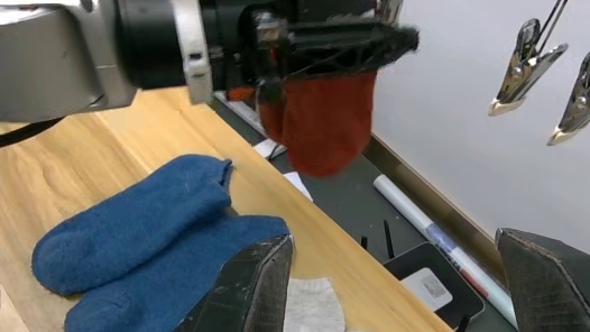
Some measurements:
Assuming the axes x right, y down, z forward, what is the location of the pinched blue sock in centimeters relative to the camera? (-22.7, 4.2, 37.4)
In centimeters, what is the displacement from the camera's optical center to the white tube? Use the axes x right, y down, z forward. (31.3, 21.5, 115.0)
